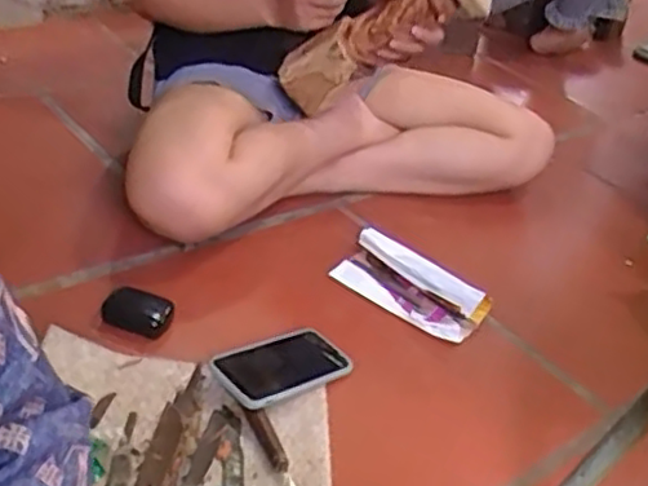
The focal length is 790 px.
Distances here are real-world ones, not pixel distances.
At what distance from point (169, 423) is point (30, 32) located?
95.9 centimetres

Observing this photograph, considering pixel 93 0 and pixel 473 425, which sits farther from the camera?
pixel 93 0

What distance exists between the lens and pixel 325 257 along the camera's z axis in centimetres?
105.6

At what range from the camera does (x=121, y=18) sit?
1.614 m

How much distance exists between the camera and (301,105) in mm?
1126

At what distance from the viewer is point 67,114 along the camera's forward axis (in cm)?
126.6

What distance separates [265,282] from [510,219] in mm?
436

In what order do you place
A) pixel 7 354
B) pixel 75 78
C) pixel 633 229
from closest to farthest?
1. pixel 7 354
2. pixel 633 229
3. pixel 75 78

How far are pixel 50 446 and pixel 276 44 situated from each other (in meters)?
0.996

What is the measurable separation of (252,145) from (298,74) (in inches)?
6.62

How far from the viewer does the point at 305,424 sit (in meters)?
0.797

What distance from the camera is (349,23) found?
41.39 inches

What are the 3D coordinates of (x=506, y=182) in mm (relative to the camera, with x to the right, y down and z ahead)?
(284, -93, 1232)

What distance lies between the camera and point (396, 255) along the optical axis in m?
1.066

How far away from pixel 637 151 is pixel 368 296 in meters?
0.730

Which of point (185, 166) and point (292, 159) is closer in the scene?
point (185, 166)

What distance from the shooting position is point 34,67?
54.60 inches

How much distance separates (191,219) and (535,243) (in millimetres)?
537

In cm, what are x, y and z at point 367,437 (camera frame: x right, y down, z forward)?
(5.0, 22.5, 91.3)

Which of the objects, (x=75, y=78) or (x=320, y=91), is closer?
(x=320, y=91)

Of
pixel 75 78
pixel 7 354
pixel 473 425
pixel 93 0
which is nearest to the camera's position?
pixel 7 354

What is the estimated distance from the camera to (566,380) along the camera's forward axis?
93.4cm

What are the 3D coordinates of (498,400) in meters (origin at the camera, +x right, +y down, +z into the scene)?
(0.195, 0.175, 0.880)
